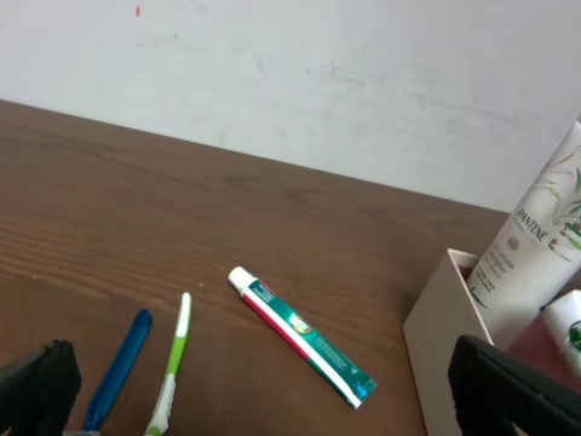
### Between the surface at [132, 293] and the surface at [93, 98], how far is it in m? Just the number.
0.383

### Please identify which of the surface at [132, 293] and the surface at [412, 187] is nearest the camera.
surface at [132, 293]

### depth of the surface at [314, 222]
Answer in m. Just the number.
0.486

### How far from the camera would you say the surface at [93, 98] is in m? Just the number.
0.563

